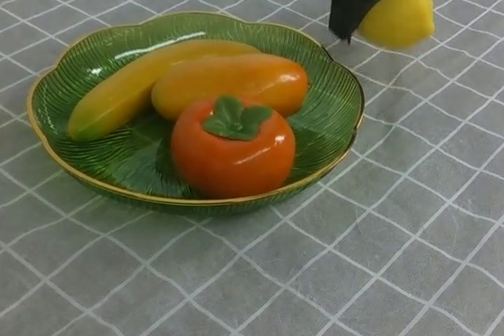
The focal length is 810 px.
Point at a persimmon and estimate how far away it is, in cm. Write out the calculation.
Pixel: (232, 137)
Opposite edges: (170, 147), (295, 147)
Span in the image = 295 - 170 = 125 px
Actual span: about 8.5 cm
Depth = focal length * actual span / span in the image = 810 * 8.5 / 125 = 55.1 cm
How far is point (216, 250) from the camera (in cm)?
53.2
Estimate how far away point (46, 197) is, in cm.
56.4
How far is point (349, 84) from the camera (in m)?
0.636
